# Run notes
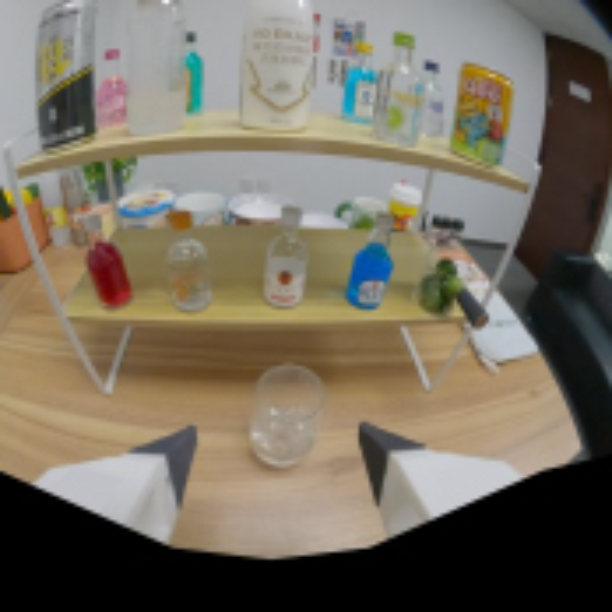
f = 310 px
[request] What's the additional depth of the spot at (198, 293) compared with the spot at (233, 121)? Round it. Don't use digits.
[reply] Five centimetres
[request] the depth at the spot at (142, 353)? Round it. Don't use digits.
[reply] Forty-two centimetres
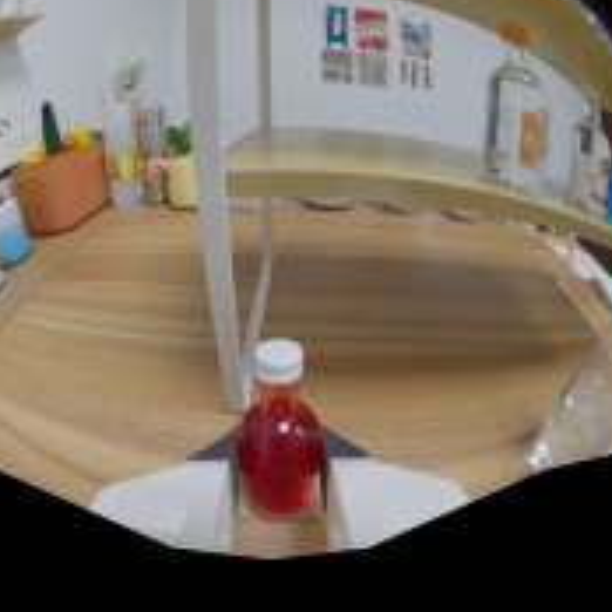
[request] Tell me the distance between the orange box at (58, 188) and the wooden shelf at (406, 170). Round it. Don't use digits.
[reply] Fifty-five centimetres
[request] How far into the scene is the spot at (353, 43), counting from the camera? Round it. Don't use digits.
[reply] One hundred twenty-nine centimetres
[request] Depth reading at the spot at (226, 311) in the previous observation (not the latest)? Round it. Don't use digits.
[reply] Twenty-nine centimetres
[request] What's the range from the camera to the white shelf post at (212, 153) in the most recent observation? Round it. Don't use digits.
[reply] Ten centimetres
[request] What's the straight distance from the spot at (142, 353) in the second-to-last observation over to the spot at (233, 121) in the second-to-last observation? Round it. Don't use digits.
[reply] Thirty-six centimetres
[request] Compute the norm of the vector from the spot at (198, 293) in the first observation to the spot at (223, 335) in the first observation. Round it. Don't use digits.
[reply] Twenty-two centimetres
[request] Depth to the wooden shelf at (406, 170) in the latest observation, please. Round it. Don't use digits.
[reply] Eleven centimetres
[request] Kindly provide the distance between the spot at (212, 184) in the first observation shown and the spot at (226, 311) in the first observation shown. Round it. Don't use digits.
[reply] One hundred eighty-nine centimetres
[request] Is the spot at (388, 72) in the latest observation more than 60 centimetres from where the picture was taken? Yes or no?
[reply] Yes
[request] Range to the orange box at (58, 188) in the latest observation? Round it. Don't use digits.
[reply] Thirty-seven centimetres
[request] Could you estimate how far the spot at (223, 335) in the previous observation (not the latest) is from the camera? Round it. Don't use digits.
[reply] Forty-eight centimetres
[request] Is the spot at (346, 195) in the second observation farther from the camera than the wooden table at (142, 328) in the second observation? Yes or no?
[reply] No
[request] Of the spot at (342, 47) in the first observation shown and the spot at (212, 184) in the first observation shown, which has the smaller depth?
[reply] The spot at (342, 47) in the first observation shown
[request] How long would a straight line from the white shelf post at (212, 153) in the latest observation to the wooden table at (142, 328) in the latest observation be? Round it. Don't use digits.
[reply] Twenty-one centimetres
